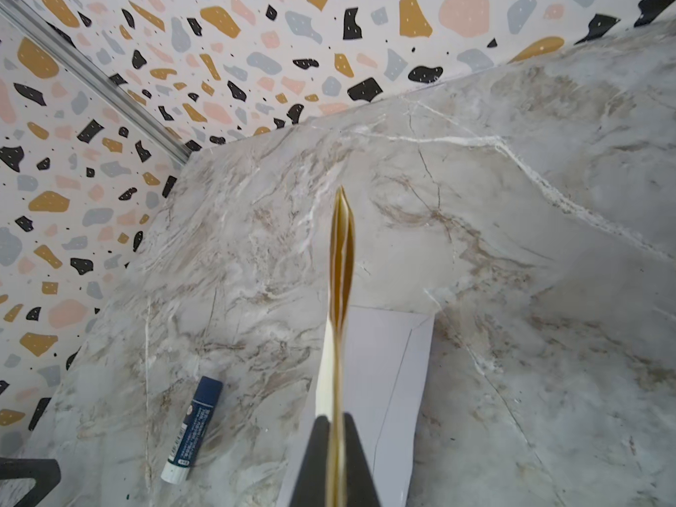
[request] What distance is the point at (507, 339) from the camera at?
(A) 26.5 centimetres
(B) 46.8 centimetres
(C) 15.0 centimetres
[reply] A
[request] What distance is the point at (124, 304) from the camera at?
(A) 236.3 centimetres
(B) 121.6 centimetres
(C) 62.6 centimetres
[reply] C
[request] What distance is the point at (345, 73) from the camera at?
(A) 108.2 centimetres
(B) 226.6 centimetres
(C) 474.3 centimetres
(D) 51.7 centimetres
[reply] D
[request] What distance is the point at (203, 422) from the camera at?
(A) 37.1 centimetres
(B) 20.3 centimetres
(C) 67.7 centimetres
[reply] A
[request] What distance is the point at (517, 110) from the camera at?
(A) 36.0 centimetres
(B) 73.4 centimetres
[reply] A
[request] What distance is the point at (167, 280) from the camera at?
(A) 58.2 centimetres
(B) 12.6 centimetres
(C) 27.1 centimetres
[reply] A
